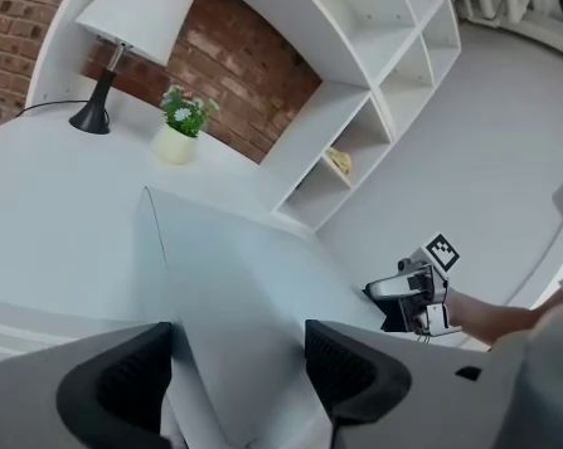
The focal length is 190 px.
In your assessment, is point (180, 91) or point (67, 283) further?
point (180, 91)

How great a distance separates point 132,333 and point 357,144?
0.948m

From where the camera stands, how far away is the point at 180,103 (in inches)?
13.93

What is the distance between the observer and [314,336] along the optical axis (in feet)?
0.279

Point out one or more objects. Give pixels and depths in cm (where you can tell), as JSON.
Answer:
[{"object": "lamp", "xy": [132, 16]}, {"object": "small plant", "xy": [181, 112], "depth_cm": 34.6}]

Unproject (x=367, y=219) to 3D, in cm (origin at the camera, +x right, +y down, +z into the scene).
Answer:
(47.4, -2.9, 104.7)

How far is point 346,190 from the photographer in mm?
796

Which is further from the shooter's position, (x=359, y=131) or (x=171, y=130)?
(x=359, y=131)

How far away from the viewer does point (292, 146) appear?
664 mm

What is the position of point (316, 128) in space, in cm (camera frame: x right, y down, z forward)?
(12.6, -31.9, 61.5)

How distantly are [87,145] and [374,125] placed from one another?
0.873 m

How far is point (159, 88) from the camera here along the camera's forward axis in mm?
463

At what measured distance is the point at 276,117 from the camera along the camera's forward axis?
0.747 m

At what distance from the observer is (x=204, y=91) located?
1.793ft

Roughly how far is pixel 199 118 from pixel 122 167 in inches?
9.01

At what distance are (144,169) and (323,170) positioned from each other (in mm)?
756

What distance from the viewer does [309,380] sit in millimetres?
83

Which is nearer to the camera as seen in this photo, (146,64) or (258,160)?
(146,64)
